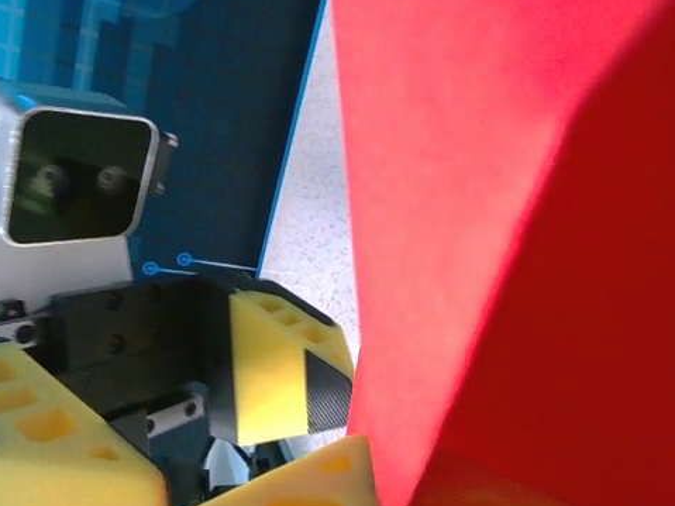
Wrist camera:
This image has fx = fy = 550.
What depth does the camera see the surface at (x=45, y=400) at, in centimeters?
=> Estimated at 12.6 centimeters.
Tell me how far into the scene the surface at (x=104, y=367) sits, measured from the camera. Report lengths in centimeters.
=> I'd estimate 18.7 centimeters.
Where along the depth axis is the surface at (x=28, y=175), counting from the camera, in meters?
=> Roughly 0.159 meters from the viewpoint.
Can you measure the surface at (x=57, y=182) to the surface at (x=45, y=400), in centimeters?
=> Around 6.8 centimeters.
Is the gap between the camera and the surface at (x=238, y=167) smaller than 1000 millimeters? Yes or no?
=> yes
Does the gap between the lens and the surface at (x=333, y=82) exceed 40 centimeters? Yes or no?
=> yes
